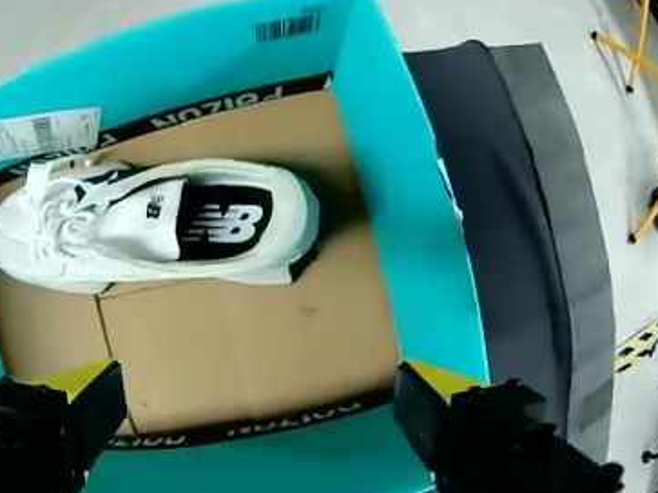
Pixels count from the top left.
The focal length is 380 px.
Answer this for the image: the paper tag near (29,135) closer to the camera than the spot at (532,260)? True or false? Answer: True.
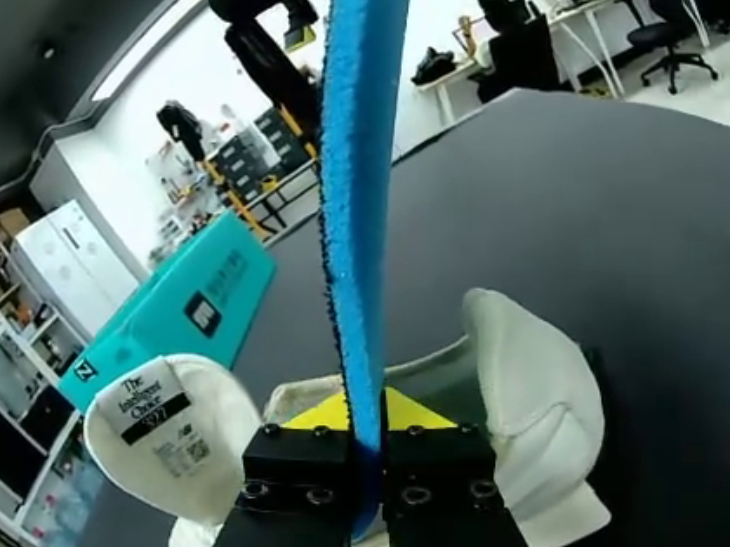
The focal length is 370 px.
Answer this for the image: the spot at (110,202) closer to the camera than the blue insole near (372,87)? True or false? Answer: False.
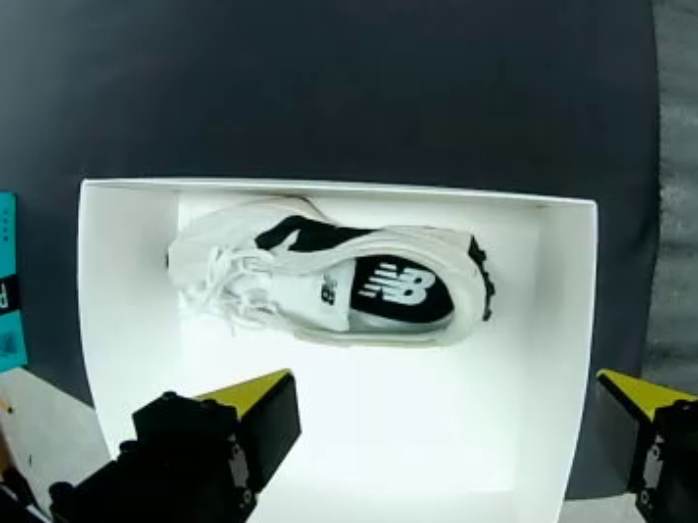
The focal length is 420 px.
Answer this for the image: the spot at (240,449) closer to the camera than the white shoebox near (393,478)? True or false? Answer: True.
